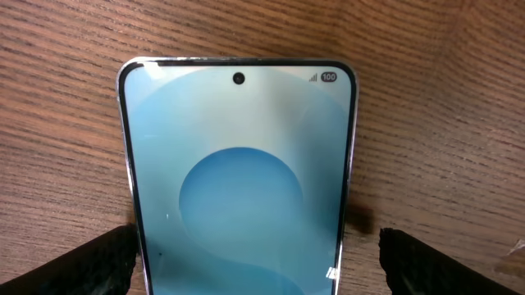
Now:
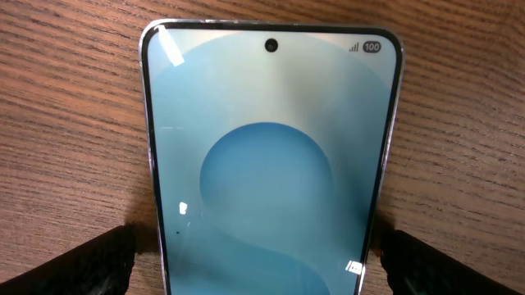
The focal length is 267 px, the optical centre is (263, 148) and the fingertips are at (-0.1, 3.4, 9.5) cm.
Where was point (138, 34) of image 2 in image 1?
[110, 63]
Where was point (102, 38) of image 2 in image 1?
[75, 67]
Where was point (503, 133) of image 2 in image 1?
[443, 155]
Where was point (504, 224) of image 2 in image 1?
[449, 234]
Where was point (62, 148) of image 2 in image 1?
[32, 170]
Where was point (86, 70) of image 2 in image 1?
[58, 96]
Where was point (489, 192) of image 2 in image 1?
[434, 206]
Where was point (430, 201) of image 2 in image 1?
[384, 216]
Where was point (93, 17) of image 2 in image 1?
[66, 47]
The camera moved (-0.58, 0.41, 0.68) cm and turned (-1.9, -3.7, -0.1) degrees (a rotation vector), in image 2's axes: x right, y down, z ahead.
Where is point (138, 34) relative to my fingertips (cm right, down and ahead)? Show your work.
Same point in image 1: (110, 63)
Lens distortion: small
Without the rotation = (110, 63) rotated by (1.9, 3.7, 0.1) degrees = (131, 56)
Parallax in y = 56 - 34 = 22 px
Pixels from centre = 56 - 148 = -92 px
Depth = (focal length × move down - pixels from centre × move ahead) / parallax = (267 × 0.41 - (-92) × 0.68) / 22 = (109.47 - (-62.56)) / 22 = 172.03 / 22 = 7.8 cm
Right of the camera = (x - centre x) × depth / focal length = (138 - 263) × 7.8 / 267 = -3.7 cm
Down from the camera = (y - centre y) × depth / focal length = (34 - 148) × 7.8 / 267 = -3.3 cm
From the fingertips = (right, down, depth) - fingertips = (-3.7, -3.3, 7.8) - (-0.1, 3.4, 9.5) = (-3.6, -6.7, -1.7) cm
Would the fingertips close on that exact spot? no
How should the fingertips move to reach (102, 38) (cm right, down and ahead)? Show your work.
Same point in image 1: (75, 67)
Lens distortion: small
Without the rotation = (75, 67) rotated by (1.9, 3.7, 0.1) degrees = (98, 61)
Parallax in y = 61 - 38 = 23 px
Pixels from centre = 61 - 148 = -87 px
Depth = (focal length × move down - pixels from centre × move ahead) / parallax = (267 × 0.41 - (-87) × 0.68) / 23 = (109.47 - (-59.16)) / 23 = 168.63 / 23 = 7.3 cm
Right of the camera = (x - centre x) × depth / focal length = (102 - 263) × 7.3 / 267 = -4.4 cm
Down from the camera = (y - centre y) × depth / focal length = (38 - 148) × 7.3 / 267 = -3.0 cm
From the fingertips = (right, down, depth) - fingertips = (-4.4, -3.0, 7.3) - (-0.1, 3.4, 9.5) = (-4.3, -6.4, -2.2) cm
Would the fingertips close on that exact spot? no
